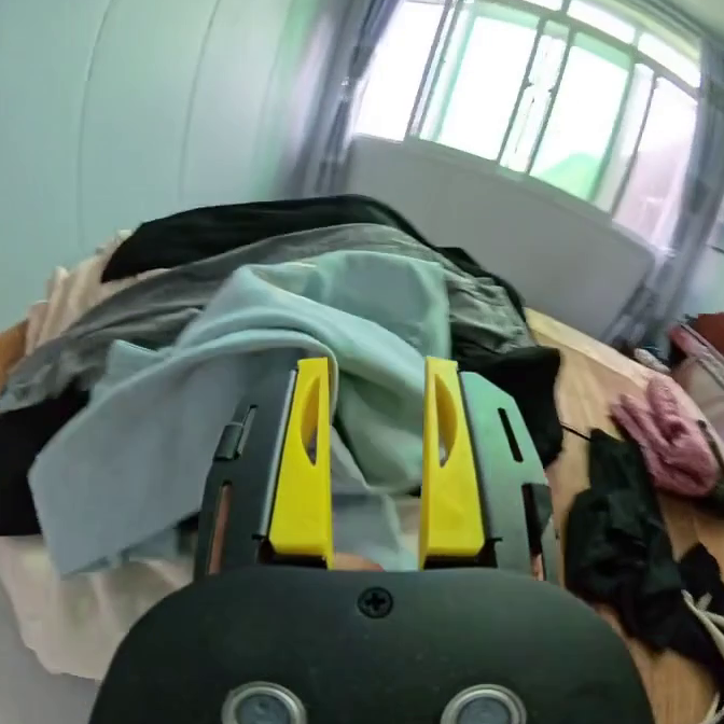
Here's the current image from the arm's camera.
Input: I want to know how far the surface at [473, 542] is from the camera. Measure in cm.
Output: 6.0 cm, roughly.
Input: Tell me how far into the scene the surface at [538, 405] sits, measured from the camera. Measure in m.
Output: Around 0.481 m.
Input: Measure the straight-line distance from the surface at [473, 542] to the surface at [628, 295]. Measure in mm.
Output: ~2752 mm
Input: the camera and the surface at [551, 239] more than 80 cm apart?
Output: Yes
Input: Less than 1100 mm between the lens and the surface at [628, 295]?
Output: No
